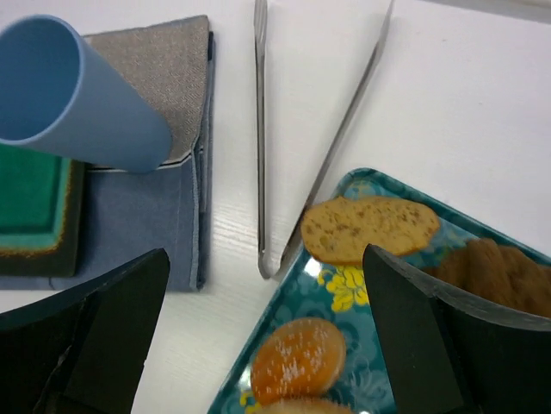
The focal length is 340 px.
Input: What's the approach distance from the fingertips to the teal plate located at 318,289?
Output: It's 5.2 centimeters.
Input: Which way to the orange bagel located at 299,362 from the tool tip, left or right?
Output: The answer is right.
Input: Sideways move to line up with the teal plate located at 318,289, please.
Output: That's 4.1 centimeters to the right.
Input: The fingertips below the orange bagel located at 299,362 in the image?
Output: No.
